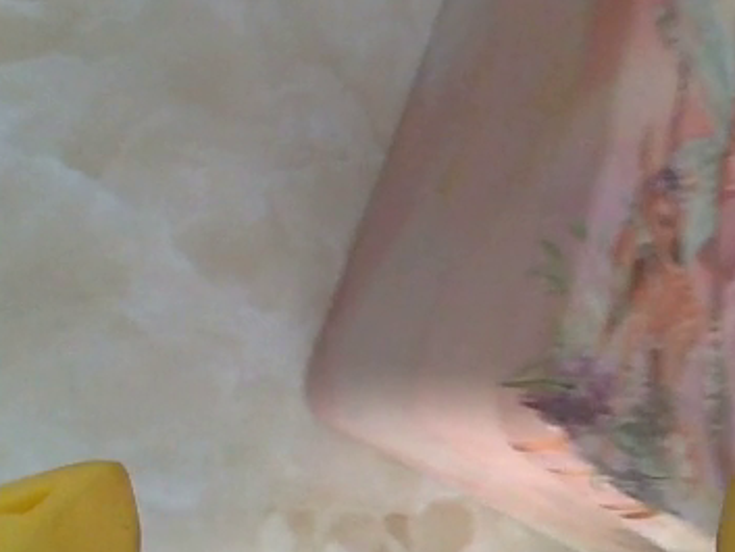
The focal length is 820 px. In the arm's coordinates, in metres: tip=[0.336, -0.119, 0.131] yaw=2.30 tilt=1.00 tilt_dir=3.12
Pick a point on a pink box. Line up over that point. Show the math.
Pink box: pixel (631, 282)
Spot straight below the gripper: (19, 447)
Offset right in the image ~ 0.105 m
Offset up in the image ~ 0.038 m
Image right, in the arm's axes = (cos(yaw), sin(yaw)) = (cos(2.30), sin(2.30)) = (-0.666, 0.746)
Image up, in the arm's axes = (-sin(yaw), cos(yaw)) = (-0.746, -0.666)
Move = offset right * image right + offset up * image up = 0.105 * (-0.666, 0.746) + 0.038 * (-0.746, -0.666) = (-0.098, 0.053) m
New position = tip + move = (0.336, -0.119) + (-0.098, 0.053) = (0.238, -0.066) m
Length of the move = sqrt((-0.098)**2 + 0.053**2) = 0.111 m
Lined up before moving (within 0.02 m)? 0.111 >= 0.02, so no
